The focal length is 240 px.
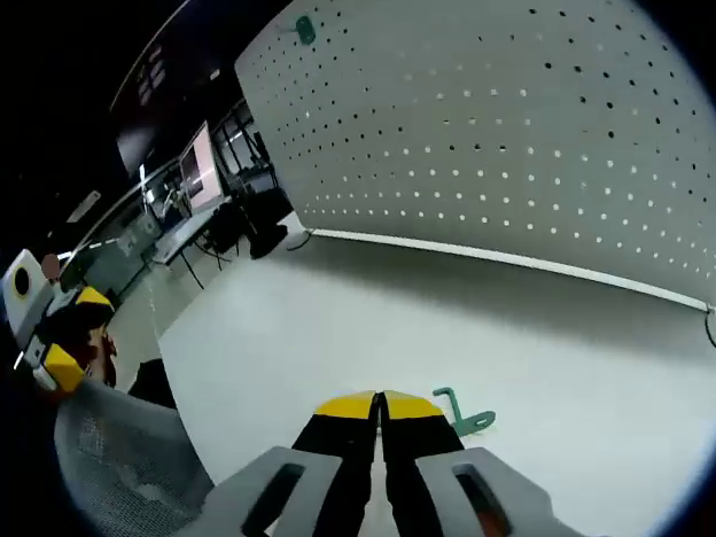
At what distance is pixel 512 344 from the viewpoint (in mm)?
164

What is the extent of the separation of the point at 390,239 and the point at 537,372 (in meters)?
0.261

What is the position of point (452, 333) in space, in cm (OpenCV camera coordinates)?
(8.3, 5.7, 19.7)

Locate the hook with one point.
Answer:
[466,426]

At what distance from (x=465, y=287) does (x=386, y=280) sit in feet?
0.306

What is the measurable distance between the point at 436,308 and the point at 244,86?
0.448 metres

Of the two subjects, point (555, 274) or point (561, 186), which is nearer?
point (561, 186)

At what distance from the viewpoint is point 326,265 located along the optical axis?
35.7 centimetres

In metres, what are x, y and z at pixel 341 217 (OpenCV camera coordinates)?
(-0.026, -0.080, 0.376)

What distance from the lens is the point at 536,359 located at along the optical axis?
0.143m

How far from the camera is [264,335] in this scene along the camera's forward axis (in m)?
0.282

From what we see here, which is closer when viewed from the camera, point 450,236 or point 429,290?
point 429,290

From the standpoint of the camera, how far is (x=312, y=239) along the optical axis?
446mm

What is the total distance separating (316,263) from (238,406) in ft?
0.774

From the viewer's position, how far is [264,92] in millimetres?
281

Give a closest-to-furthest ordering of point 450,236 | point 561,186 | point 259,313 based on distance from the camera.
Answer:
point 561,186 → point 450,236 → point 259,313

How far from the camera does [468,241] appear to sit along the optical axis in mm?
256

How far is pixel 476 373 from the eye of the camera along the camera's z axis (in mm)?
159
